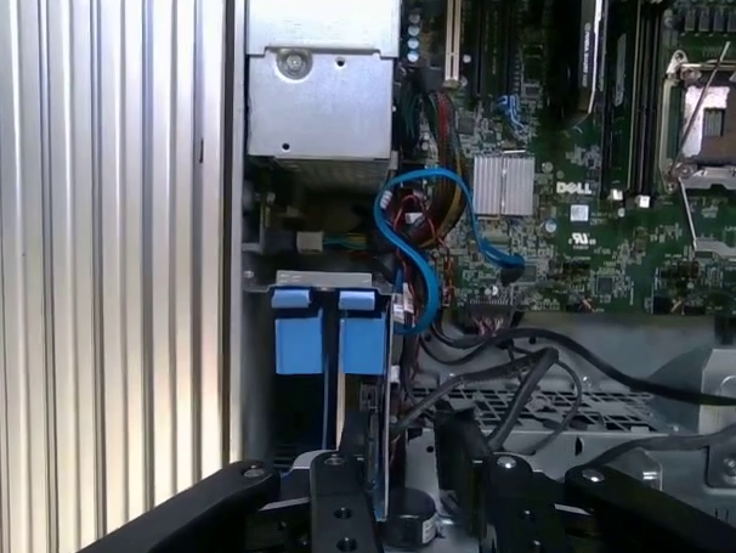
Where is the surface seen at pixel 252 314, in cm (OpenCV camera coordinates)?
(-5.5, 1.8, 22.8)

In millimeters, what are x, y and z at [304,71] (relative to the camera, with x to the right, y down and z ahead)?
(-28, -89, 209)

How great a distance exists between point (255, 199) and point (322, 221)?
116 millimetres

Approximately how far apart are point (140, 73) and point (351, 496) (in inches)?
14.95

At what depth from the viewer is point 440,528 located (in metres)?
0.252

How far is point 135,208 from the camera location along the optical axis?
0.374 m

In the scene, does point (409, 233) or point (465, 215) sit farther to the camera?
point (465, 215)

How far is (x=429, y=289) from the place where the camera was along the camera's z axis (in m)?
0.256

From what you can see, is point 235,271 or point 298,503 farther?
point 235,271

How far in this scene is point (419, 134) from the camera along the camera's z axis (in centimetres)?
33.3

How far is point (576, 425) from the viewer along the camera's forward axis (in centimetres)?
29.3

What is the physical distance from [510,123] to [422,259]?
15.9 centimetres

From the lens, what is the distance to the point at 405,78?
302 mm

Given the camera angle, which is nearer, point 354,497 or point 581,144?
point 354,497

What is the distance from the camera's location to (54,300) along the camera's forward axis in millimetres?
375

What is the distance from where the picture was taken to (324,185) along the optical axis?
300 mm

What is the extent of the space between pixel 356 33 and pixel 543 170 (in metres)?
0.201
